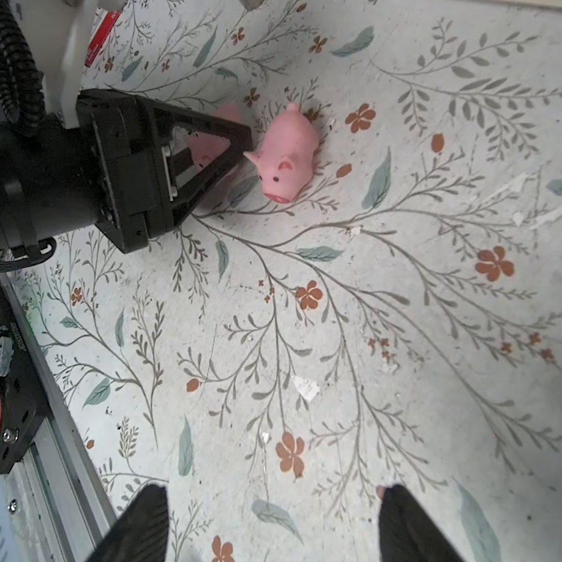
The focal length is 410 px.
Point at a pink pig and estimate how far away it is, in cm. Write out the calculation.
Position in the image: (281, 159)
Edge pixels: (263, 183), (313, 125)
Span in pixels = √((313 - 263)² + (183 - 125)²) = 77 px
Physical span ≈ 4.0 cm
Distance from the camera = focal length · physical span / span in pixels = 410 · 4.0 / 77 = 21.3 cm
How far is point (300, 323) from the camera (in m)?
0.217
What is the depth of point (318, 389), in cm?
20.1
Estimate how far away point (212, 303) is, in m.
0.258
